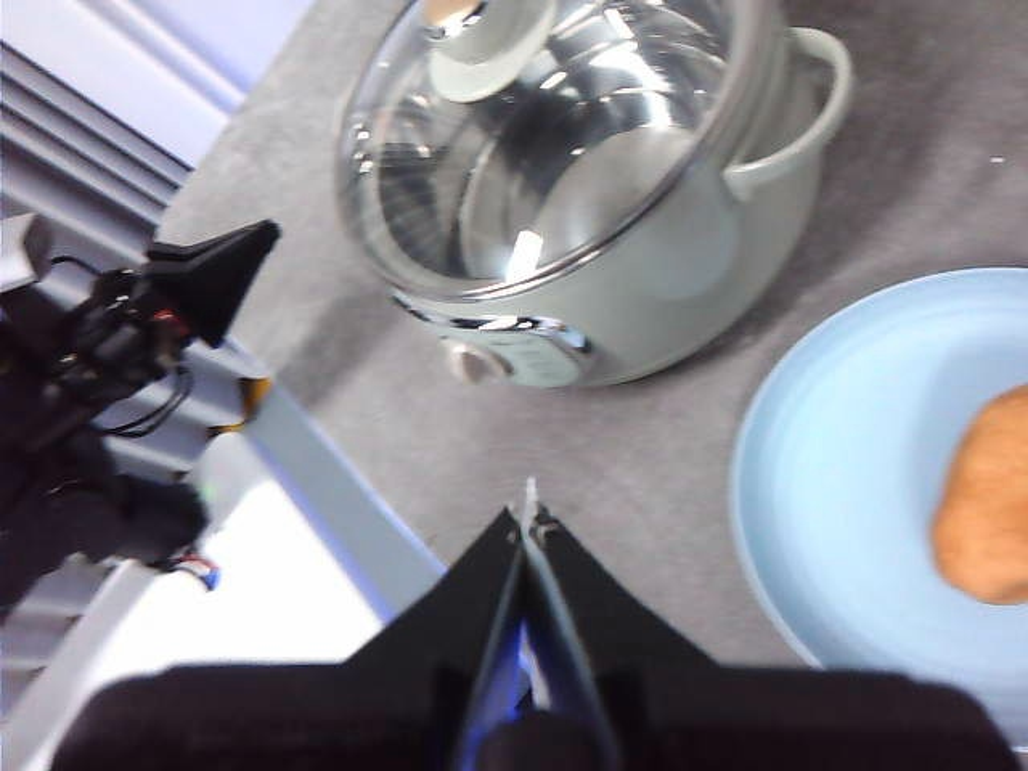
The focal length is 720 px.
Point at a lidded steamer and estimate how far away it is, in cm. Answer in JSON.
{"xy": [643, 241], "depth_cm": 31.1}
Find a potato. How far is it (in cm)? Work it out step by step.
Location: (988, 500)
Edge pixels: (978, 415), (978, 599)
Apparent size = 599 - 415 = 184 px
Physical size ≈ 7.1 cm
Depth = focal length · physical size / apparent size = 720 · 7.1 / 184 = 27.8 cm
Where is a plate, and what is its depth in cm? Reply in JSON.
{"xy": [836, 484], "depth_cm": 34.6}
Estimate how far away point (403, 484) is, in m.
0.494
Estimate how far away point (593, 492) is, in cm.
41.9
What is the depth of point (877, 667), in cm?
30.9
